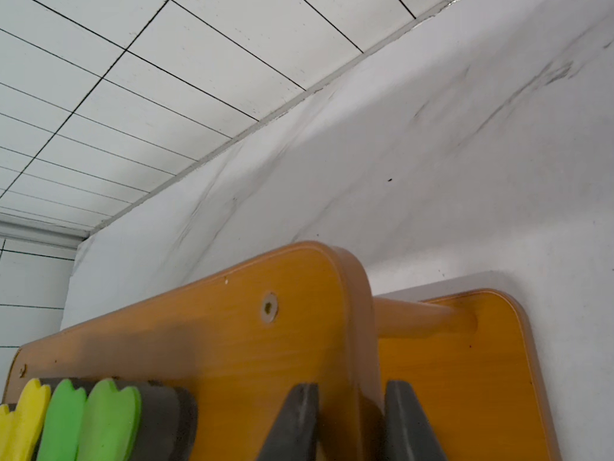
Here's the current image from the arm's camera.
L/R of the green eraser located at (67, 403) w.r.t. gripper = left
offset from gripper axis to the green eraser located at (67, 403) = left: 4.2 in and down: 2.0 in
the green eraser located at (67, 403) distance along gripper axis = 1.4 in
